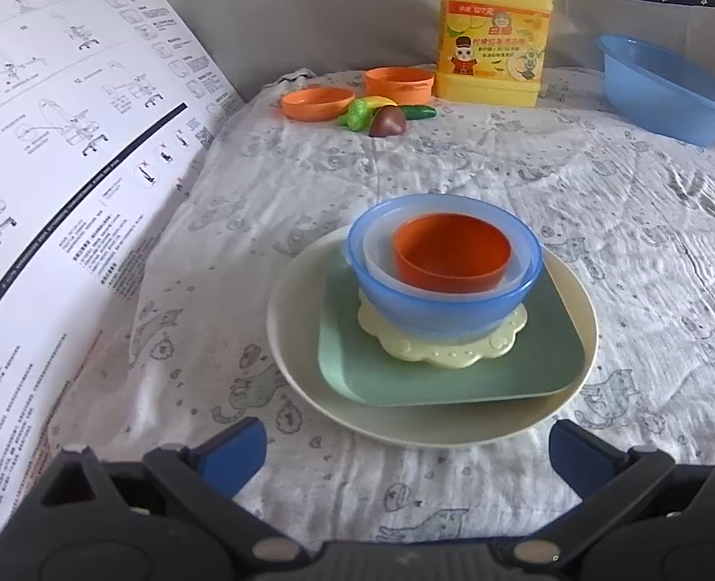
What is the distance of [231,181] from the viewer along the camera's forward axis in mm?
418

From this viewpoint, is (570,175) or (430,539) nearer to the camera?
(430,539)

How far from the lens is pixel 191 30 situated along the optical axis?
0.661 m

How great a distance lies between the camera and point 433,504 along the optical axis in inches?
6.77

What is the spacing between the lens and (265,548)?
0.199ft

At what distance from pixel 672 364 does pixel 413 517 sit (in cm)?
18.6

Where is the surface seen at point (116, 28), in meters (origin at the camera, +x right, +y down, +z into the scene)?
(-0.341, -0.361, 0.466)

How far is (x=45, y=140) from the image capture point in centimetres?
32.4

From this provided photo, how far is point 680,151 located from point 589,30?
0.302 meters

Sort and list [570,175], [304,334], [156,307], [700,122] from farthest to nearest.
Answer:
[700,122] → [570,175] → [156,307] → [304,334]

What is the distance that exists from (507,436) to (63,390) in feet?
0.964

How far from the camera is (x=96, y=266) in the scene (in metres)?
0.330

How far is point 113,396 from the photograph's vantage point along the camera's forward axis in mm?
247

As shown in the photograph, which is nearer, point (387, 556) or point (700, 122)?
point (387, 556)

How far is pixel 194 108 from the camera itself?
55.6 centimetres

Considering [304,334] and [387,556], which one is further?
[304,334]

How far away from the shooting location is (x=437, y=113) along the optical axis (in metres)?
0.527

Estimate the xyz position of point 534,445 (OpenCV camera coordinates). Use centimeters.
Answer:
(8.3, 7.3, 18.9)

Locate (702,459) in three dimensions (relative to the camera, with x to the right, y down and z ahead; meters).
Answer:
(0.175, 0.086, 0.164)

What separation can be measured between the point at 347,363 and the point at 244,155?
1.046ft

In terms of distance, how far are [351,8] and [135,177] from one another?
46.2 centimetres

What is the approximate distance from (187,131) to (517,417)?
513 millimetres

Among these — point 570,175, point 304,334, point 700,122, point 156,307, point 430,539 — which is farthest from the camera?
point 700,122
